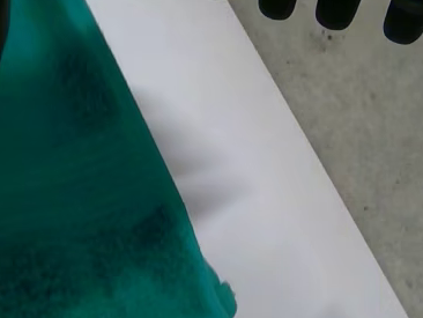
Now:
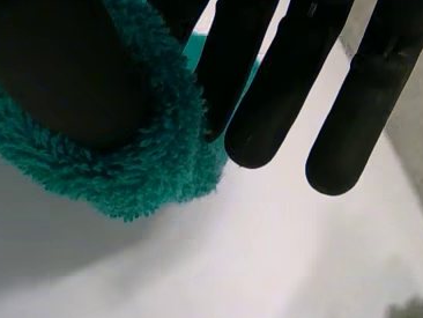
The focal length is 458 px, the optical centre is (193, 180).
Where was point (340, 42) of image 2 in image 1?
[255, 49]
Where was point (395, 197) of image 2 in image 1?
[330, 227]
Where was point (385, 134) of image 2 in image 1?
[315, 155]
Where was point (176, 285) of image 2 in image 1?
out of view
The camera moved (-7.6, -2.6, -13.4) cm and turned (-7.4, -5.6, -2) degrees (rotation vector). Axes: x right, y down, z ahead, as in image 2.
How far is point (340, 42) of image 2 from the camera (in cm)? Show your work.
Match in image 1: (255, 49)
Lens distortion: small
With the camera's turn undone = (255, 49) rotated by (7.4, 5.6, 2) degrees = (311, -18)
Shift in y = -18 - 42 = -60 px
Pixels from centre = -18 - 180 = -198 px
Depth = (focal length * move down - pixels from centre * move ahead) / shift = (458 * (-2.6) - (-198) * (-13.4)) / (-60) = (-1190.8 - 2653.2) / (-60) = -3844 / (-60) = 64.1 cm
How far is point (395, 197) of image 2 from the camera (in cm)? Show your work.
Match in image 1: (330, 227)
Lens distortion: small
With the camera's turn undone = (330, 227) rotated by (7.4, 5.6, 2) degrees = (379, 174)
Shift in y = 174 - 197 = -23 px
Pixels from centre = 174 - 180 = -6 px
Depth = (focal length * move down - pixels from centre * move ahead) / shift = (458 * (-2.6) - (-6) * (-13.4)) / (-23) = (-1190.8 - 80.4) / (-23) = -1271.2 / (-23) = 55.3 cm
